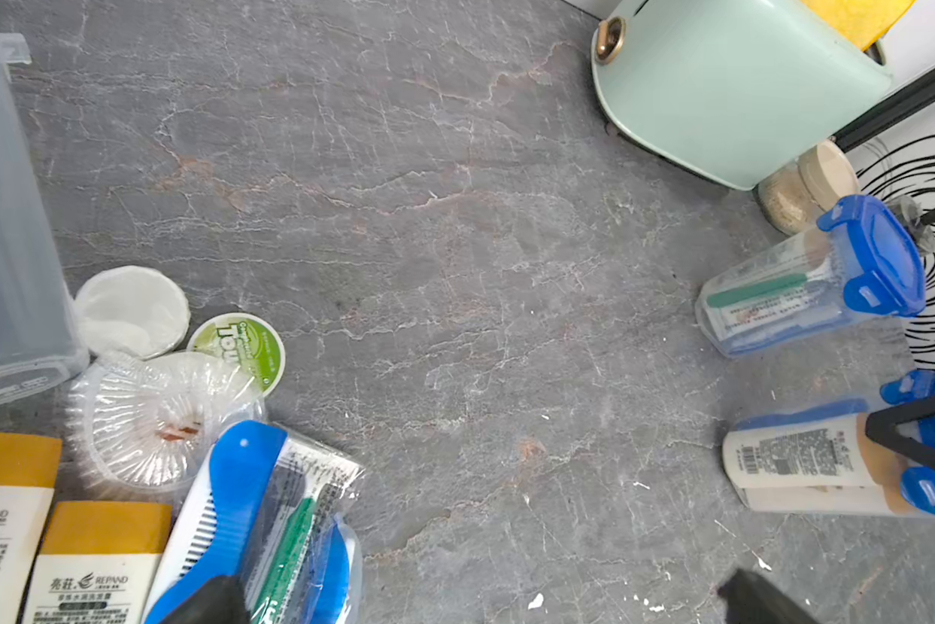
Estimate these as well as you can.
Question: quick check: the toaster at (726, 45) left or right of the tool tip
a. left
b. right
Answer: b. right

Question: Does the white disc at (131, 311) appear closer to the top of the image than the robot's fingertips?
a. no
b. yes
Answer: b. yes

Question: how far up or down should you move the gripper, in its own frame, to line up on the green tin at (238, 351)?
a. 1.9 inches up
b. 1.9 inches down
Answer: b. 1.9 inches down

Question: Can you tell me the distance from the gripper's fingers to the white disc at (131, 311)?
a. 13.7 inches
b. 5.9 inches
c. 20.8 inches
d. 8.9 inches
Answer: d. 8.9 inches

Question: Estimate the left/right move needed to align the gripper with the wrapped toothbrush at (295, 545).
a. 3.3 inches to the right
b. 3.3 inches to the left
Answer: b. 3.3 inches to the left

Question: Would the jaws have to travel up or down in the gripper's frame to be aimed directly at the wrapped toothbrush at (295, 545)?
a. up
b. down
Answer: b. down

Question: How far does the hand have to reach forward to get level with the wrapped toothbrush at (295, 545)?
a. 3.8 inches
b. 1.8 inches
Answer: a. 3.8 inches

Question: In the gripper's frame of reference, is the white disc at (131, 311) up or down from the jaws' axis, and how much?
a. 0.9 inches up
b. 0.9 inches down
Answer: b. 0.9 inches down

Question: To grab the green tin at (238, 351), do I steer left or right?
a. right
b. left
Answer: b. left

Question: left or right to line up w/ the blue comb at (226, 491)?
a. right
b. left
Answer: b. left

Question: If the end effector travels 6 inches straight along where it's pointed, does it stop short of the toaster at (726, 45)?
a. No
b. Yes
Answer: b. Yes

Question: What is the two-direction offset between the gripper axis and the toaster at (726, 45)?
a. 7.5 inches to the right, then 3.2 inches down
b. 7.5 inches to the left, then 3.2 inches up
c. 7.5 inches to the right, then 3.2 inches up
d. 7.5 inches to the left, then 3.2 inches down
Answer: c. 7.5 inches to the right, then 3.2 inches up

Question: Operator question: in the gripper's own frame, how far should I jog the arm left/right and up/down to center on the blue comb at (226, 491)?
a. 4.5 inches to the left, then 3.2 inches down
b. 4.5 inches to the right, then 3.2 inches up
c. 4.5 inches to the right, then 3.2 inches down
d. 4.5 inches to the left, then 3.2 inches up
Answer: a. 4.5 inches to the left, then 3.2 inches down

